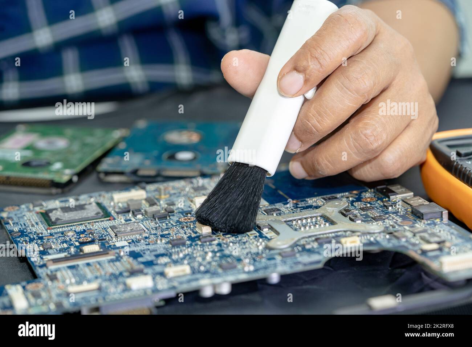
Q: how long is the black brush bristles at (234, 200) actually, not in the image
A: 3.1 cm
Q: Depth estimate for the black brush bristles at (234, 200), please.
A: 32.4 cm
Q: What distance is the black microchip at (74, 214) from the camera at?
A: 34.8 cm
